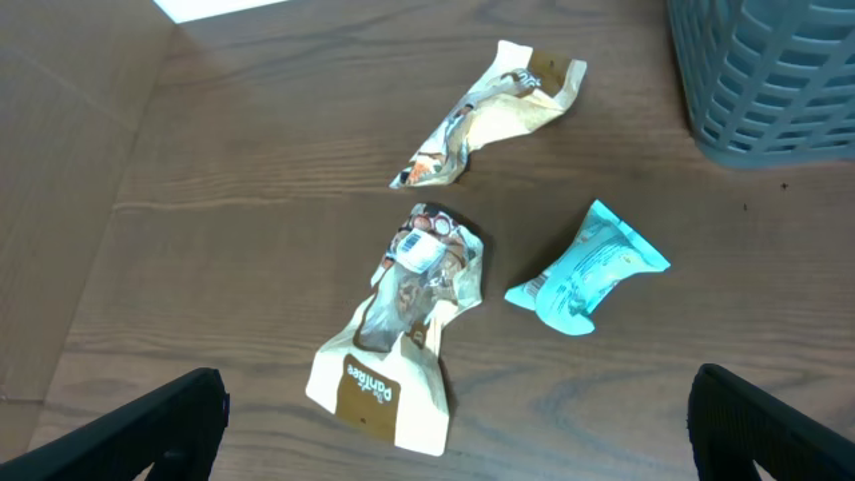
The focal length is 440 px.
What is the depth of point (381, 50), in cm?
57.4
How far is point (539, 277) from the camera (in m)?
0.374
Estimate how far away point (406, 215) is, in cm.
47.5
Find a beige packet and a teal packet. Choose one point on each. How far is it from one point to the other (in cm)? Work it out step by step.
Beige packet: at (376, 378), depth: about 37.7 cm
Teal packet: at (609, 253), depth: about 36.2 cm
Offset across the image: about 22.6 cm
Depth offset = 37.7 - 36.2 = 1.5 cm
Total distance = sqrt(offset across the image^2 + depth offset^2) = sqrt(22.6^2 + 1.5^2) = 22.6 cm
